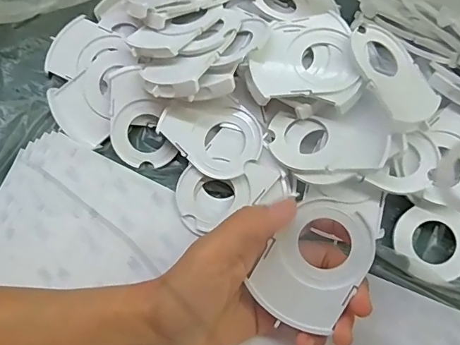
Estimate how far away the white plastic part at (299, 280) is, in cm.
25.8
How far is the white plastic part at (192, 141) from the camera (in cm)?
32.2
